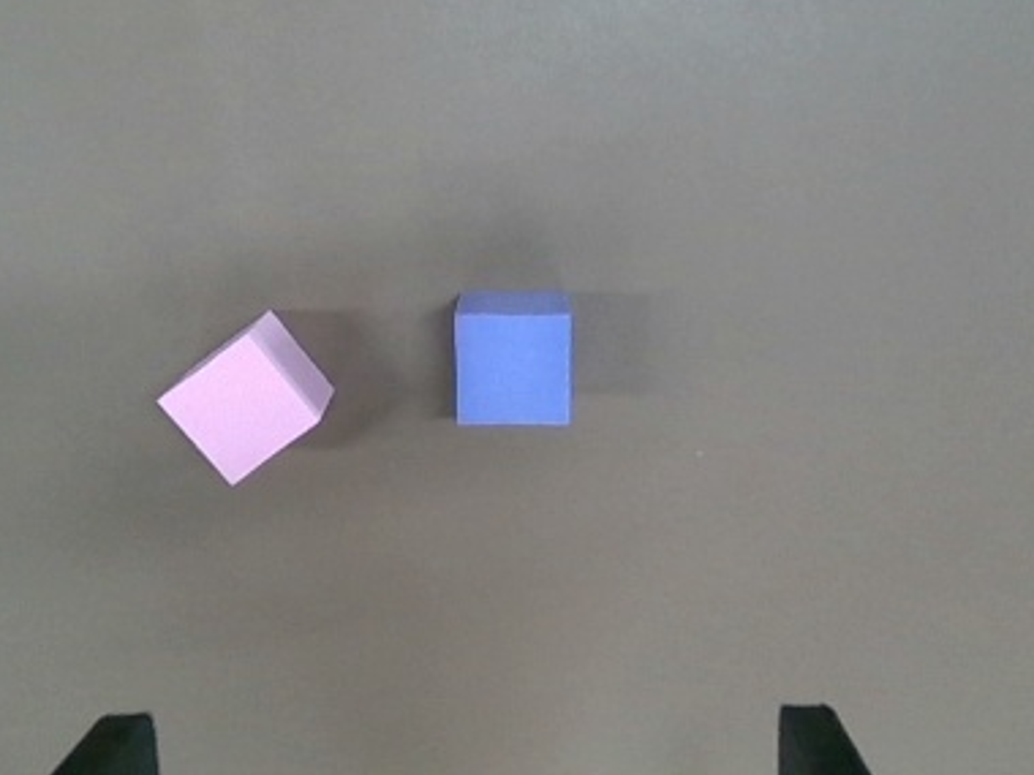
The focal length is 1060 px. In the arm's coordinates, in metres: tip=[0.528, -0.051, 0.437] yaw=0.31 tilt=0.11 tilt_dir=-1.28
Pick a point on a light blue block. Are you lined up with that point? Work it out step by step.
Light blue block: at (512, 338)
Going straight down, the gripper lands at: (513, 275)
Error right in the image ≈ 0.000 m
Error up in the image ≈ -0.023 m
Image right, in the arm's axes = (cos(yaw), sin(yaw)) = (cos(0.31), sin(0.31)) = (0.952, 0.305)
Image up, in the arm's axes = (-sin(yaw), cos(yaw)) = (-0.305, 0.952)
Move = error right × image right + error up × image up = 0.000 × (0.952, 0.305) + (-0.023) × (-0.305, 0.952) = (0.007, -0.022) m
New position = tip + move = (0.528, -0.051) + (0.007, -0.022) = (0.535, -0.073) m
Length of the move = √(0.007² + (-0.022)²) = 0.023 m
Lined up (within 0.02 m)? 0.023 ≥ 0.02, so no
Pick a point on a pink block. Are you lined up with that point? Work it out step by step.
Pink block: at (257, 392)
Going straight down, the gripper lands at: (513, 275)
Error right in the image ≈ -0.133 m
Error up in the image ≈ -0.050 m
Image right, in the arm's axes = (cos(yaw), sin(yaw)) = (cos(0.31), sin(0.31)) = (0.952, 0.305)
Image up, in the arm's axes = (-sin(yaw), cos(yaw)) = (-0.305, 0.952)
Move = error right × image right + error up × image up = -0.133 × (0.952, 0.305) + (-0.050) × (-0.305, 0.952) = (-0.111, -0.088) m
New position = tip + move = (0.528, -0.051) + (-0.111, -0.088) = (0.417, -0.139) m
Length of the move = √((-0.111)² + (-0.088)²) = 0.142 m
Lined up (within 0.02 m)? 0.142 ≥ 0.02, so no
